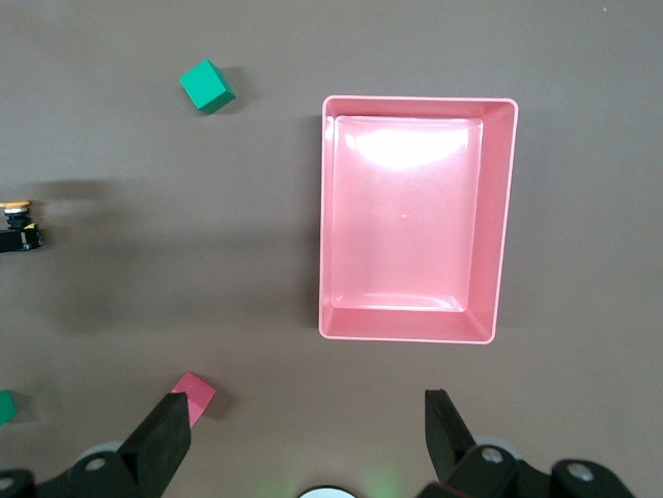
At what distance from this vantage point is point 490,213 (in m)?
0.560

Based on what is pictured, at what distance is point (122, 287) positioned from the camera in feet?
2.216

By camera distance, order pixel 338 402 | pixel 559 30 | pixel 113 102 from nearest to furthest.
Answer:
pixel 559 30
pixel 113 102
pixel 338 402

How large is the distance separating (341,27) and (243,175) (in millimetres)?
259

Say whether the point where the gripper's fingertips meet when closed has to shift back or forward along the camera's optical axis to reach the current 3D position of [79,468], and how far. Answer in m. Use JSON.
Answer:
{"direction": "back", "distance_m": 0.062}

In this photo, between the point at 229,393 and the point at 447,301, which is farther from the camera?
the point at 229,393

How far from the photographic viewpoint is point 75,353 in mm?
707

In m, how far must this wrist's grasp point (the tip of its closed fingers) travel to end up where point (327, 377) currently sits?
0.549

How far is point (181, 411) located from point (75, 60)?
0.665 metres

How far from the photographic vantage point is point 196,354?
2.276 feet

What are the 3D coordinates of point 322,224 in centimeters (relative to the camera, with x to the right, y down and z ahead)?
(-1.5, -3.5, 54.5)

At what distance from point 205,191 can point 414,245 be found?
34.1 centimetres

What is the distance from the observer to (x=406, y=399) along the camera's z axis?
69.0 centimetres

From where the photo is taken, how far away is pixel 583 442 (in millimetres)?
689

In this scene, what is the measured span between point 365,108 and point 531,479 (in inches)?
20.17

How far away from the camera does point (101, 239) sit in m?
0.659

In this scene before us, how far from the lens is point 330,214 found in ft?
2.010

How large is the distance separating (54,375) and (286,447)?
44.0 centimetres

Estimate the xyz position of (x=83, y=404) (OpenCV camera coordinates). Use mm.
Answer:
(-460, 281, 727)

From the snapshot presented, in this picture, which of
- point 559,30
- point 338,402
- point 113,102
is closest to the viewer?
point 559,30

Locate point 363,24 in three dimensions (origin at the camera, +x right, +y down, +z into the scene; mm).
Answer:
(41, -323, 570)

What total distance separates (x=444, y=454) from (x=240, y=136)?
1.877 ft

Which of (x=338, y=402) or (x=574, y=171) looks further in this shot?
(x=338, y=402)

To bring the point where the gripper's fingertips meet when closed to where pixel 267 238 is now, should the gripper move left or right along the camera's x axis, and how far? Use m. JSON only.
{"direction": "left", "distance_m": 0.095}

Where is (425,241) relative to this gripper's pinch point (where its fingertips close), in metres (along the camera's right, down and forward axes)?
(0.154, -0.074, 0.465)

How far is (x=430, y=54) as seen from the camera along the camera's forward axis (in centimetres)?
57.3

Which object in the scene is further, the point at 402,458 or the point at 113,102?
the point at 402,458
